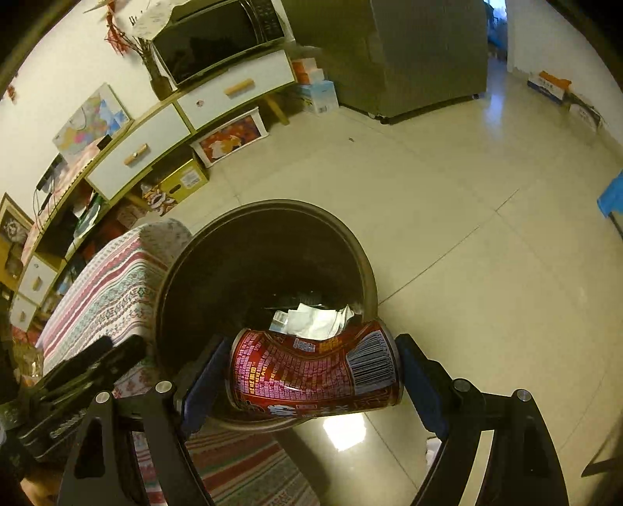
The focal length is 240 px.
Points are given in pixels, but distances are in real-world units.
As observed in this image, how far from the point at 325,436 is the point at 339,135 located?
0.94m

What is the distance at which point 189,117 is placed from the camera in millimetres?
686

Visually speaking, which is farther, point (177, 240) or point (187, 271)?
point (177, 240)

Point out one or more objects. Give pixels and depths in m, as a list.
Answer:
- dented red can [315, 369]: 0.088 m
- bin [361, 265]: 0.209 m

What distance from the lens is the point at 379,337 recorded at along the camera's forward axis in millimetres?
89

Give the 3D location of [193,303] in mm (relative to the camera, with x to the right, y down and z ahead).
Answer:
(-165, 41, 301)

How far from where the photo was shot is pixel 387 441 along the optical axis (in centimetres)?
34.5

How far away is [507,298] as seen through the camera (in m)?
0.40

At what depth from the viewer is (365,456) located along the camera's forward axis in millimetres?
341

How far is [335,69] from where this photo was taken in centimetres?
74.6

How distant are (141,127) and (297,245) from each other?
0.86m

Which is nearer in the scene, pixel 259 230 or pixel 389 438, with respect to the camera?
pixel 259 230

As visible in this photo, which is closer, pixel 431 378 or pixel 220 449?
pixel 431 378

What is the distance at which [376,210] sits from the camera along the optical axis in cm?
59.1

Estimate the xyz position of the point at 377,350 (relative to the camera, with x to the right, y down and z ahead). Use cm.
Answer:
(2.4, 2.9, 8.6)

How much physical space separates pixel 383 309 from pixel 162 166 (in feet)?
3.34

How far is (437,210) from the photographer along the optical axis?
54.6cm

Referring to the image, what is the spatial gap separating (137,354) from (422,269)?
1.679 feet
